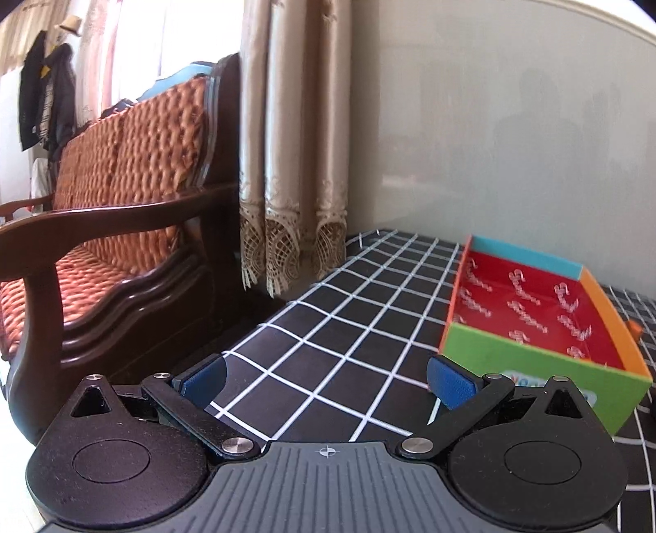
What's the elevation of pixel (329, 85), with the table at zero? ~26.2 centimeters
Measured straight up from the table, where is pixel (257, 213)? ~1.7 centimeters
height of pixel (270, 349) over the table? ~0.0 centimeters
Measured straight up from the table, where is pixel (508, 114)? ~25.5 centimeters
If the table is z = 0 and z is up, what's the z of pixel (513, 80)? ~32.5 centimeters
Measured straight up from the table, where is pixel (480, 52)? ~37.3 centimeters
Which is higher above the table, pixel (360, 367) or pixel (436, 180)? pixel (436, 180)
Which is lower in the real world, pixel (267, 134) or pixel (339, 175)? pixel (339, 175)
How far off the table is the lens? ~15.4 centimeters
